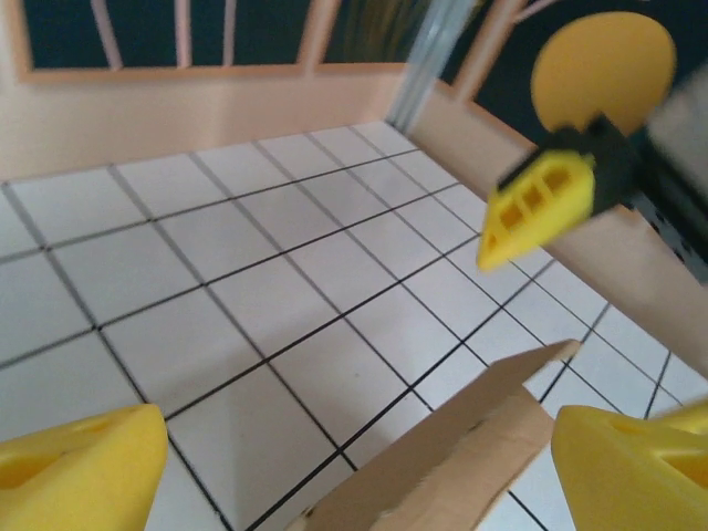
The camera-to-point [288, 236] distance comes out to 51.2 centimeters.
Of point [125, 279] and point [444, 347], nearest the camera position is point [125, 279].
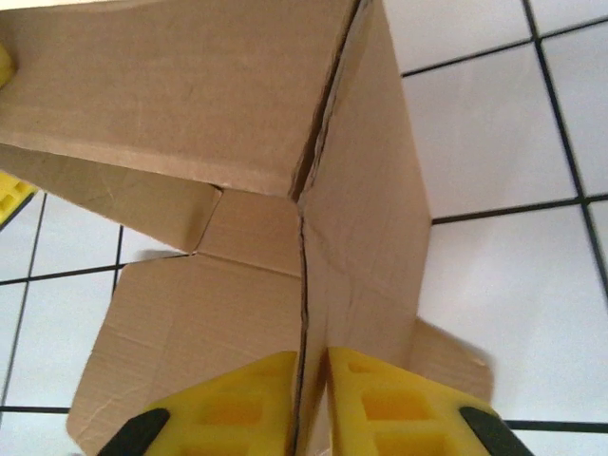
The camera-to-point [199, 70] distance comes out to 9.3 centimeters.
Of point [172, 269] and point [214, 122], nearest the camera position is point [214, 122].
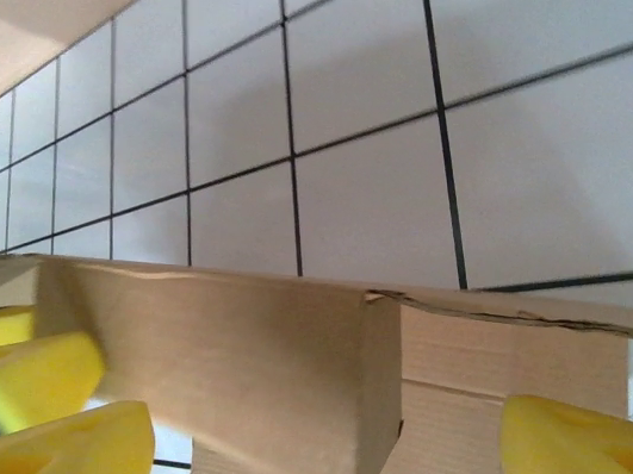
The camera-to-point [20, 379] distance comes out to 12.4 centimeters.
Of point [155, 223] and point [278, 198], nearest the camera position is point [278, 198].
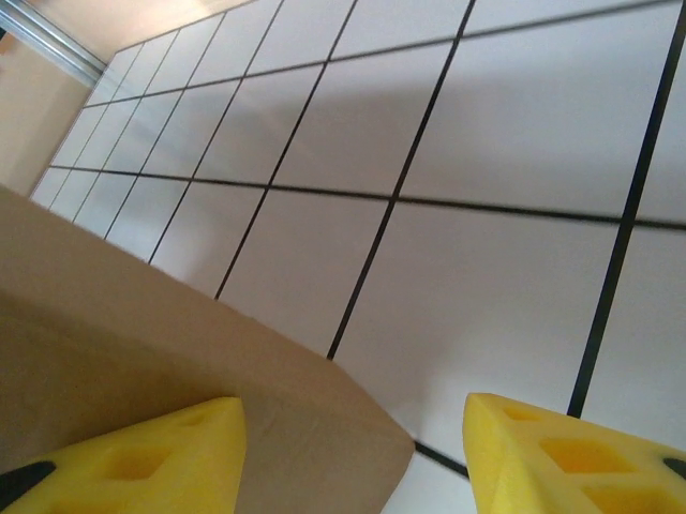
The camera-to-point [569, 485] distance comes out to 5.6 centimeters.
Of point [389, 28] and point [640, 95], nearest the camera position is point [640, 95].
